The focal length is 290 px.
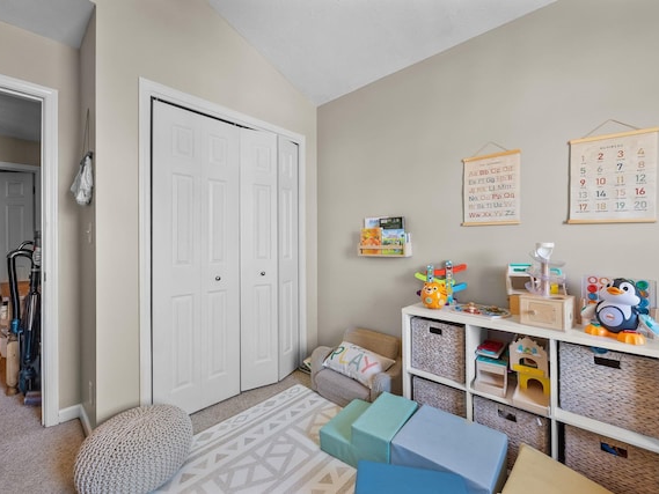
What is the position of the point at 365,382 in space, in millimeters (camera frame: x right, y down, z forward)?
(234, 898, 1959)

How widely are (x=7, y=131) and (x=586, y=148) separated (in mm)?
4779

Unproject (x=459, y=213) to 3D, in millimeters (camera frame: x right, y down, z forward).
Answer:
(834, -217, 1930)

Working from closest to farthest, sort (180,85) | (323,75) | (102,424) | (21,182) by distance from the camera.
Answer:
(102,424) → (180,85) → (323,75) → (21,182)

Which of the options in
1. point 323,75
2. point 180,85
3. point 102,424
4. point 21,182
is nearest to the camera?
point 102,424

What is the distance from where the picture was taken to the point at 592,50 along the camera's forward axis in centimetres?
151

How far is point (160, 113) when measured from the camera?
1.81 metres

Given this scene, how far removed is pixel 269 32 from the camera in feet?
6.95

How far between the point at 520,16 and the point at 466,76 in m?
0.36

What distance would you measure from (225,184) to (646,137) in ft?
7.60

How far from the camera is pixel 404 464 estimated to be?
1325 millimetres

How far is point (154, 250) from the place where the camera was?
1.79m

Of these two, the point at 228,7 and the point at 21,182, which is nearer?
the point at 228,7

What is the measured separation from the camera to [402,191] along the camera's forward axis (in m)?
2.19

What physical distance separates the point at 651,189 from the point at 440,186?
0.96 meters

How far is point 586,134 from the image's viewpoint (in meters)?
1.52

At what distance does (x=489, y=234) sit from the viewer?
1.82 m

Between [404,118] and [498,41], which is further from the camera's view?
[404,118]

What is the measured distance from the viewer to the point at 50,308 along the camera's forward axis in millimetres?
1841

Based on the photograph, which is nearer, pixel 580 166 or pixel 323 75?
pixel 580 166

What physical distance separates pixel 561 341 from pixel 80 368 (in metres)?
2.85

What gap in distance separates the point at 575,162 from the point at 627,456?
1314 millimetres

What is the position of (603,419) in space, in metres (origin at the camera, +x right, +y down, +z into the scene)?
(1.13, 0.71, 1.26)
